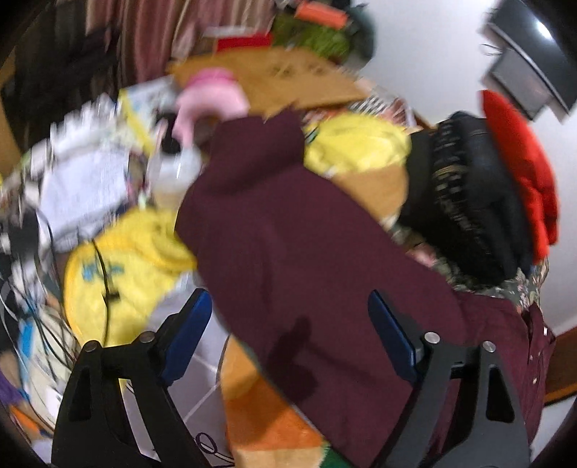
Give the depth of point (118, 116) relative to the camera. Its depth is about 33.7 cm.
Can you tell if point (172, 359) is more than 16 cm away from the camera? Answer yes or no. no
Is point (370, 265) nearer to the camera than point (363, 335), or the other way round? point (363, 335)
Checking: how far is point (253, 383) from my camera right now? Looks like 14.6 cm.
